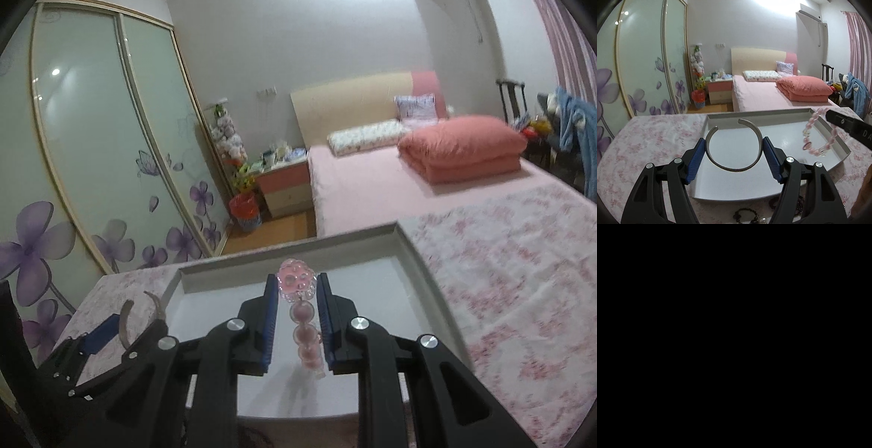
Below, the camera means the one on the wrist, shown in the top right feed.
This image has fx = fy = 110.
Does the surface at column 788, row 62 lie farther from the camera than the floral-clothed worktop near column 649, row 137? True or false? true
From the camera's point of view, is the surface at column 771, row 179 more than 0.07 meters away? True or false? true
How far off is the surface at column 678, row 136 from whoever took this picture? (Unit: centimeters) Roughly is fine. 25 centimeters
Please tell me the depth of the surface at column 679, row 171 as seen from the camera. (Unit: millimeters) 62 millimeters
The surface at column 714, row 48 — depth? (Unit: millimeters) 1797 millimeters
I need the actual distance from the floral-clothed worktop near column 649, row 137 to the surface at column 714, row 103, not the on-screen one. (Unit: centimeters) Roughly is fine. 181 centimeters
